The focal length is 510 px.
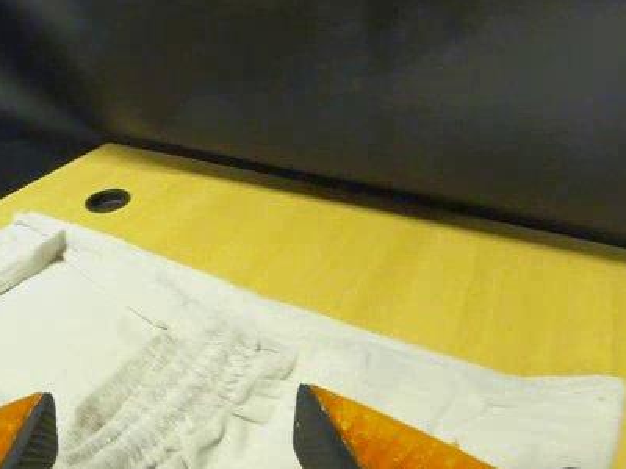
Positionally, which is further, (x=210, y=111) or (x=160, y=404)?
(x=210, y=111)

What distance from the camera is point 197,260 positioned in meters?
0.477

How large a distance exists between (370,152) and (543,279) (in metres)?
0.226

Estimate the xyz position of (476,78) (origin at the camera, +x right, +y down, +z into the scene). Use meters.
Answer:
(0.153, -0.148, 0.415)

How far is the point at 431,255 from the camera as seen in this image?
48.5 centimetres

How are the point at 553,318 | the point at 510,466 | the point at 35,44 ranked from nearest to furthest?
the point at 510,466
the point at 553,318
the point at 35,44

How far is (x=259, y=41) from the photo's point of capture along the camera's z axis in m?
0.463

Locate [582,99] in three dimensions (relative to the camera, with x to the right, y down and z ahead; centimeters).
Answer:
(24.6, -12.2, 38.4)

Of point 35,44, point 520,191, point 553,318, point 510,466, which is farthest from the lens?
point 35,44

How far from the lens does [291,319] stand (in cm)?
39.3

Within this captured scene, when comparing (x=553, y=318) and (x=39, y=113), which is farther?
(x=39, y=113)

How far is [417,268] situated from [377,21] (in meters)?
0.253

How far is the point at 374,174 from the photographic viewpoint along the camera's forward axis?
0.529 m

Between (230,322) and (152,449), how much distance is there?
0.442ft

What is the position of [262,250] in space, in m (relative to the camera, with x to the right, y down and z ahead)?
(-0.049, 0.018, 0.496)

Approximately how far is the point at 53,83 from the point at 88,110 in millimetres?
64

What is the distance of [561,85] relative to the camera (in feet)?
1.266

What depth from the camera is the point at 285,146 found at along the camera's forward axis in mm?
547

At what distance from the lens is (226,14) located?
0.451 meters

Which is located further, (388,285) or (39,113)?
(39,113)

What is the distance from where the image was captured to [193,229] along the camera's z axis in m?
0.526

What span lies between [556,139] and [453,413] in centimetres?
27.7

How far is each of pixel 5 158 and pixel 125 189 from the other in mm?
228
